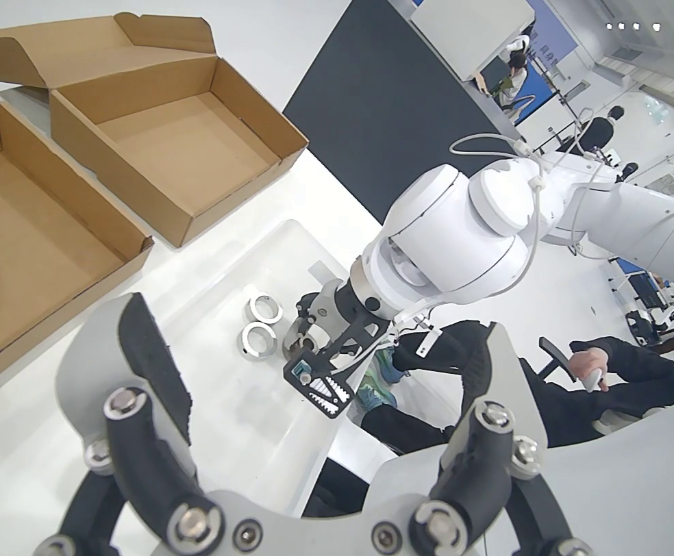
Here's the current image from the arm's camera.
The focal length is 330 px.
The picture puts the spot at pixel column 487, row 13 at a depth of 0.95 m.
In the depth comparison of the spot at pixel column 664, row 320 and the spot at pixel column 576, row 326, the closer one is the spot at pixel column 576, row 326.
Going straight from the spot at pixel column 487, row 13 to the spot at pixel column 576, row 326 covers 4.19 m.
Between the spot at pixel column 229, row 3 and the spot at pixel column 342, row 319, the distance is 2.94 m.
